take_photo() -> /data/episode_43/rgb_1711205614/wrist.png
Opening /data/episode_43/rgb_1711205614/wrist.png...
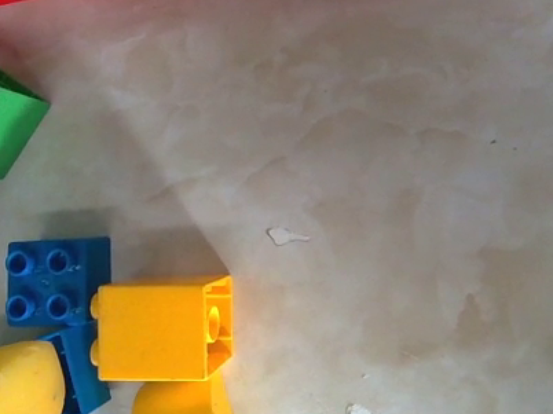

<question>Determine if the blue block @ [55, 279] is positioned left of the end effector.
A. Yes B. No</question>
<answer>A</answer>
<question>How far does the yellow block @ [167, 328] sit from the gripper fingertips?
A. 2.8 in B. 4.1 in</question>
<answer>B</answer>
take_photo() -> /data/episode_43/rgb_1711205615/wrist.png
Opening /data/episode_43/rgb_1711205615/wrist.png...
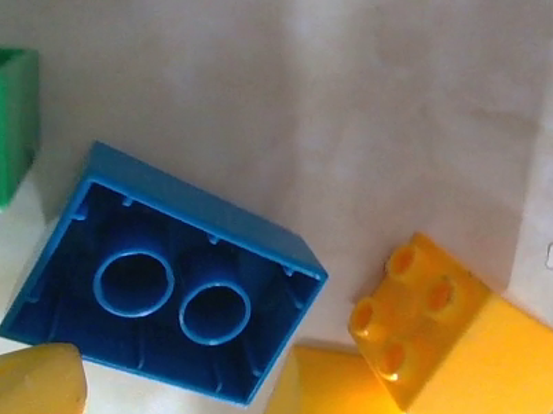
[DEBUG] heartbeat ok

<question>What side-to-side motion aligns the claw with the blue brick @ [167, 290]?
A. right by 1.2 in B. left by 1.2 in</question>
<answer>B</answer>
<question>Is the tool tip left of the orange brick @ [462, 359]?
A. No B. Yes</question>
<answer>B</answer>
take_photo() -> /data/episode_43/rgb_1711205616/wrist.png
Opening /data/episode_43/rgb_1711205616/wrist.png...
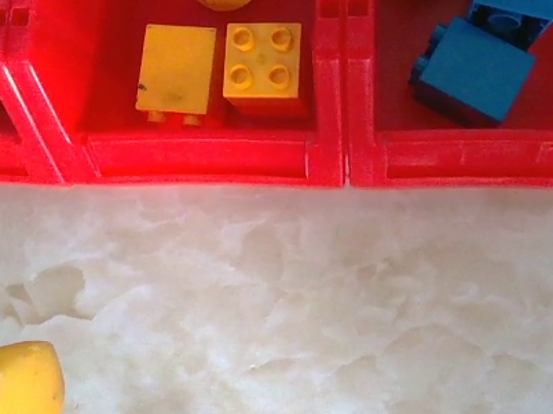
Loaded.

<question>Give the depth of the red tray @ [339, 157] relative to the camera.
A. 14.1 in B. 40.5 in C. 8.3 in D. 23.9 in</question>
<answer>C</answer>
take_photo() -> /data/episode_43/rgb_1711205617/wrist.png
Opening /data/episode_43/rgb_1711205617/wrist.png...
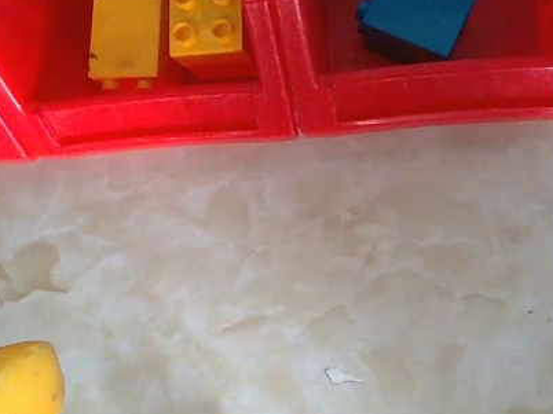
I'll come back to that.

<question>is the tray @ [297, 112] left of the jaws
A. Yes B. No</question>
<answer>A</answer>
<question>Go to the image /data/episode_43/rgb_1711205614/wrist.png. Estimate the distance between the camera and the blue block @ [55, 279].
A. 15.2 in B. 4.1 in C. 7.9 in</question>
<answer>C</answer>
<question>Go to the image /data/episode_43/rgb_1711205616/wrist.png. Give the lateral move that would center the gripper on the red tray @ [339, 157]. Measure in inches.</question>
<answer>right by 0.2 in</answer>
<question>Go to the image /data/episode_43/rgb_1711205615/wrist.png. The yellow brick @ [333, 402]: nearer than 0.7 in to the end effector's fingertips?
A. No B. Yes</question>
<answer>A</answer>
